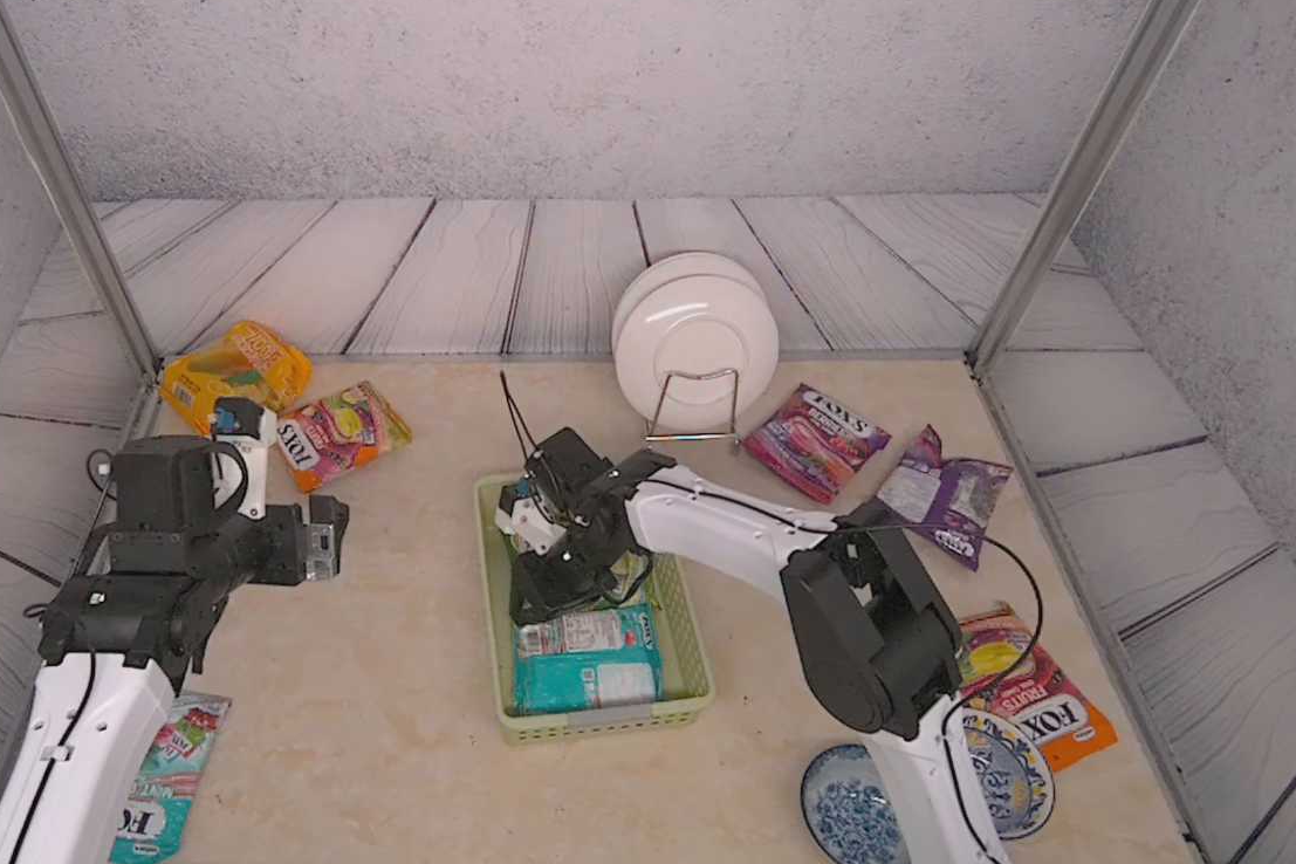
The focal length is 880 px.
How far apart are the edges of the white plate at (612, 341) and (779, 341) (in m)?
0.199
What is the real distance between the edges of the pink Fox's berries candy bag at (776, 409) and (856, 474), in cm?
12.6
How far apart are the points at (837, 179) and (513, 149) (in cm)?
38.9
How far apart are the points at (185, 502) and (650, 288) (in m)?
0.639
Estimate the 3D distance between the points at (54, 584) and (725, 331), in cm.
85.0
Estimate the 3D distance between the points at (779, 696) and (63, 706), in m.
0.688
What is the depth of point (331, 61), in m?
0.951
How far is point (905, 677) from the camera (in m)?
0.588
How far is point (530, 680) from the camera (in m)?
0.906
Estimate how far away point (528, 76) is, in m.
0.962
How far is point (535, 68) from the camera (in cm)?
95.3
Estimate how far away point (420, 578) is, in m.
1.020
